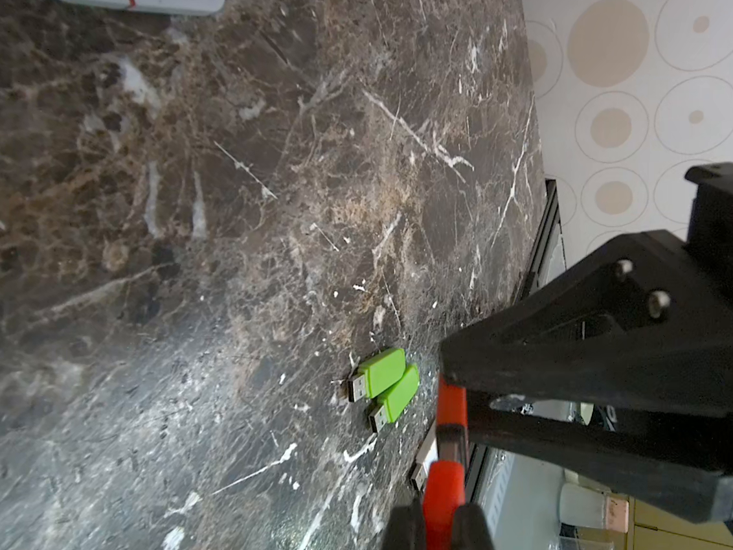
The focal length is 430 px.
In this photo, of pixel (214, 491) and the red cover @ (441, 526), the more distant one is pixel (214, 491).
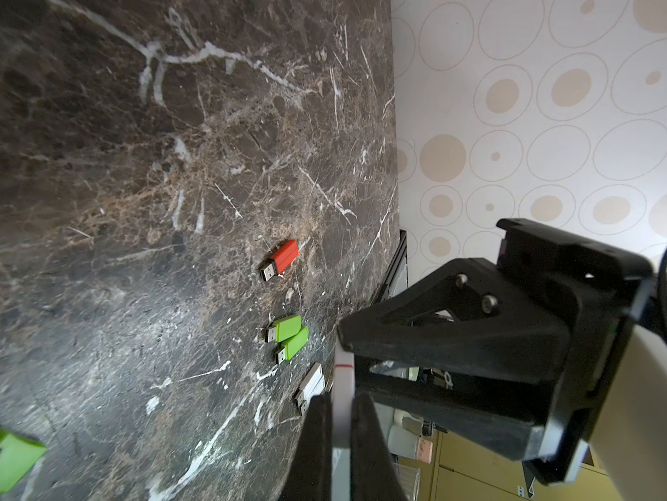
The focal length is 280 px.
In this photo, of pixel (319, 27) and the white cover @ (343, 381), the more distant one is pixel (319, 27).
